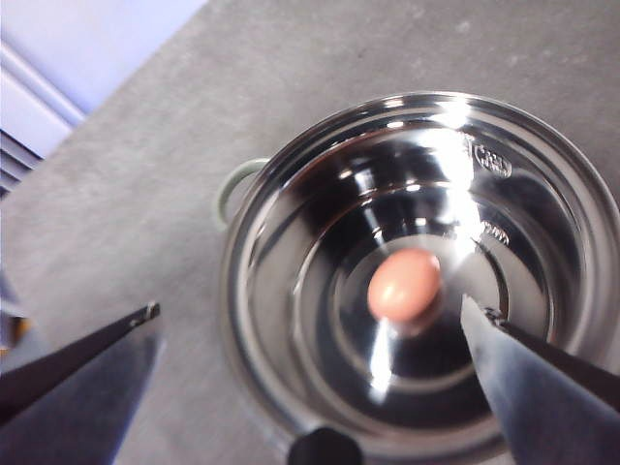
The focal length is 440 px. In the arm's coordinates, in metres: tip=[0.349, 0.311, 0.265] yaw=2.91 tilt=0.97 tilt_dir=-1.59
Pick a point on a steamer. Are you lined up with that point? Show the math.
Steamer: at (292, 174)
Where the gripper would land if lowered straight down: (408, 432)
Gap right in the image ≈ -0.054 m
Gap up in the image ≈ 0.156 m
Image right, in the arm's axes = (cos(yaw), sin(yaw)) = (cos(2.91), sin(2.91)) = (-0.973, 0.230)
Image up, in the arm's axes = (-sin(yaw), cos(yaw)) = (-0.230, -0.973)
Move = gap right × image right + gap up × image up = -0.054 × (-0.973, 0.230) + 0.156 × (-0.230, -0.973) = (0.017, -0.164) m
Target = tip + move = (0.349, 0.311) + (0.017, -0.164) = (0.366, 0.147) m
Distance to move = √(0.017² + (-0.164)²) = 0.165 m
Lined up (within 0.02 m)? 0.165 ≥ 0.02, so no
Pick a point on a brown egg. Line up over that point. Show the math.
Brown egg: at (406, 283)
Where the gripper would land if lowered straight down: (408, 432)
Gap right in the image ≈ 0.017 m
Gap up in the image ≈ 0.080 m
Image right, in the arm's axes = (cos(yaw), sin(yaw)) = (cos(2.91), sin(2.91)) = (-0.973, 0.230)
Image up, in the arm's axes = (-sin(yaw), cos(yaw)) = (-0.230, -0.973)
Move = gap right × image right + gap up × image up = 0.017 × (-0.973, 0.230) + 0.080 × (-0.230, -0.973) = (-0.035, -0.074) m
Target = tip + move = (0.349, 0.311) + (-0.035, -0.074) = (0.314, 0.237) m
Distance to move = √((-0.035)² + (-0.074)²) = 0.082 m
Already lined up (within 0.02 m)? 0.082 ≥ 0.02, so no
